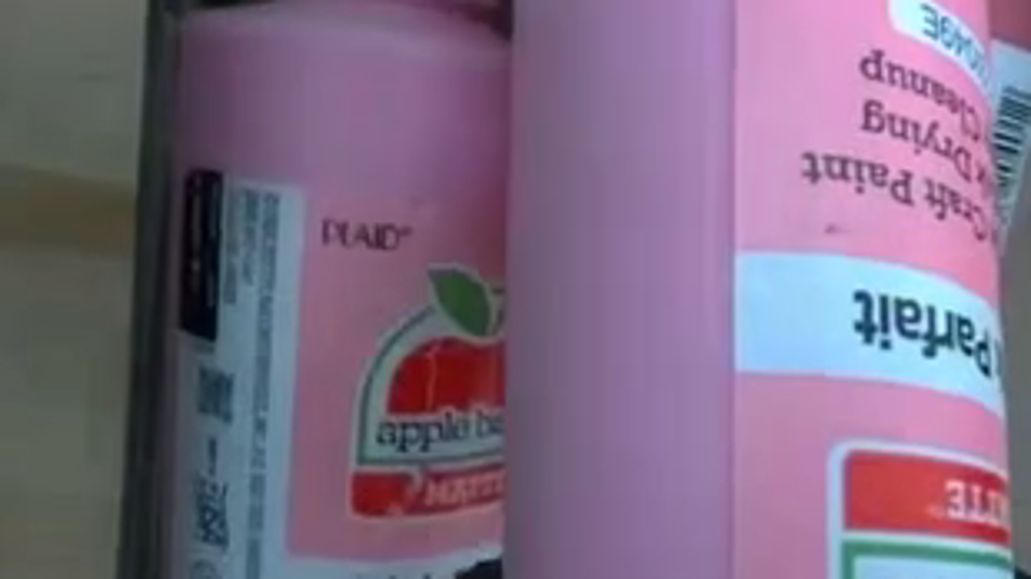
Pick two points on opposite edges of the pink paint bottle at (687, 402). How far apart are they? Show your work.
Real size ≈ 4.1 cm
Opposite edges: (510, 402), (1002, 402)
Apparent size = 1002 - 510 = 492 px
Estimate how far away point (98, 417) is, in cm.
16.3
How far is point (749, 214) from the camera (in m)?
0.082
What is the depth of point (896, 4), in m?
0.089
